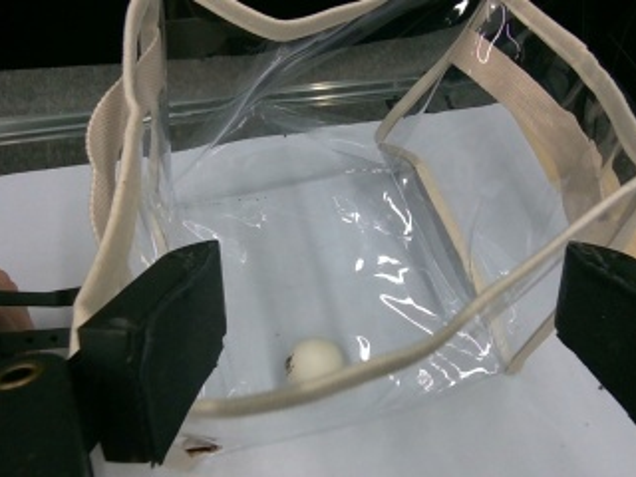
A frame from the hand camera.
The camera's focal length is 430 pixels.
Estimate how far pixel (515,344) lies from pixel (62,46) in the physical scene.
1) 0.779m
2) 1.333m
2
Is pixel (599,410) less than 0.4m away from where the picture was taken?
1) Yes
2) No
1
Okay, how far behind pixel (583,108) does pixel (62,46) sit?
1) 0.956m
2) 0.495m
1
Quick one: pixel (501,311) nearer the lens than pixel (513,279)?
1) No
2) Yes
1
From the camera, how far is pixel (515,344)?
1) 0.086m
2) 0.044m
3) 0.332m
4) 0.169m
3
